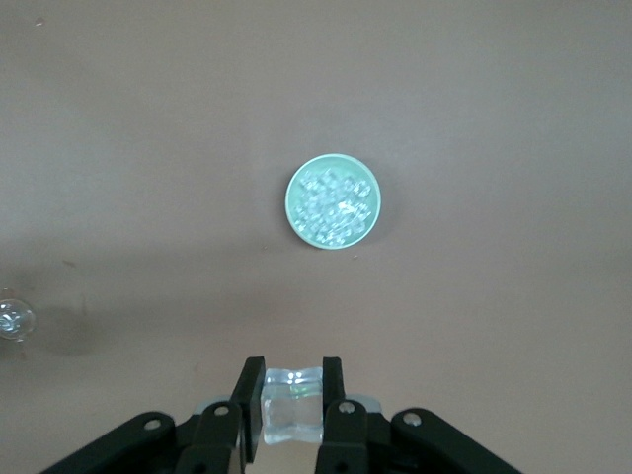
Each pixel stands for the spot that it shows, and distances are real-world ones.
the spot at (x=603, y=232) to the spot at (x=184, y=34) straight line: 0.72 metres
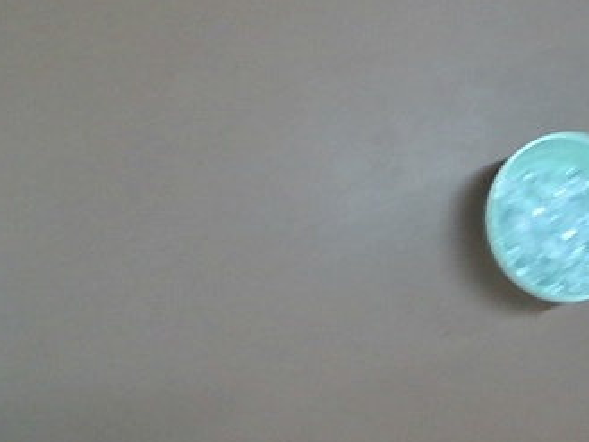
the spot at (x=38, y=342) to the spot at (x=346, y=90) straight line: 0.31 metres
